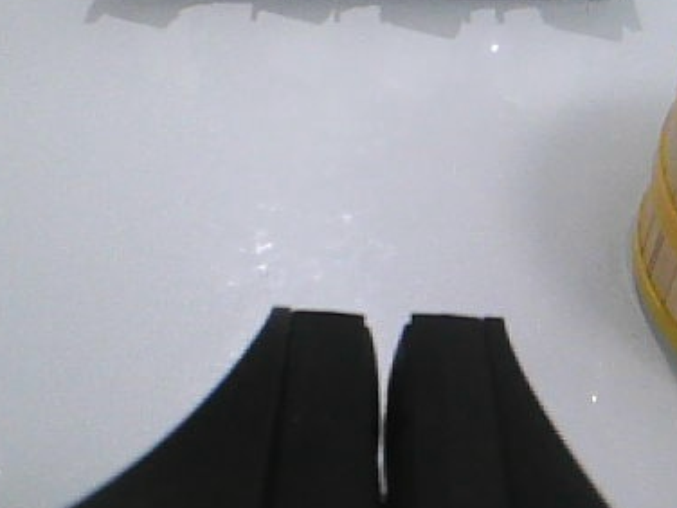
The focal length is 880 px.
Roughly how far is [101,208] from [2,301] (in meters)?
0.077

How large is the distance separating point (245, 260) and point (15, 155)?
6.83 inches

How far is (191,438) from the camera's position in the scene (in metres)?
0.087

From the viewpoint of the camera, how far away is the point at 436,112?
1.882 feet

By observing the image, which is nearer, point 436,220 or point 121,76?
point 436,220

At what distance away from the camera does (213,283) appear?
1.601 feet

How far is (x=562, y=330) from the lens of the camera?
45.9 cm

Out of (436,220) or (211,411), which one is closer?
(211,411)

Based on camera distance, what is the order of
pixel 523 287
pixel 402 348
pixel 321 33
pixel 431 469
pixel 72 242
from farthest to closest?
1. pixel 321 33
2. pixel 72 242
3. pixel 523 287
4. pixel 402 348
5. pixel 431 469

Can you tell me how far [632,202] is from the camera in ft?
1.688

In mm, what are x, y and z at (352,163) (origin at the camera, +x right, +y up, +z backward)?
(8, 56, -545)

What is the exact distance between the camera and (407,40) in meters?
0.625

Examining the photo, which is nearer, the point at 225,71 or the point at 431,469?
the point at 431,469

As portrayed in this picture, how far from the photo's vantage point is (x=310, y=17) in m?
0.646

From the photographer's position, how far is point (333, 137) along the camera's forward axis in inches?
22.06

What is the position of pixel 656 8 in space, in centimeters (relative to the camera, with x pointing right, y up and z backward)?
(23.7, 18.3, -63.8)

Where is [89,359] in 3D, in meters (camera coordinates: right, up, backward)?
(-0.125, -0.052, -0.460)

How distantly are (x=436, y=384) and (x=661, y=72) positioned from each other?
1.813ft

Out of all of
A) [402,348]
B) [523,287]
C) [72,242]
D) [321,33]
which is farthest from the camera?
[321,33]

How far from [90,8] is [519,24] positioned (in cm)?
31.9

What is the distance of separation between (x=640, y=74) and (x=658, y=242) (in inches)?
7.72

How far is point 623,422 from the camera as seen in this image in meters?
0.423

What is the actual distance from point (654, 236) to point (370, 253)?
0.503 ft
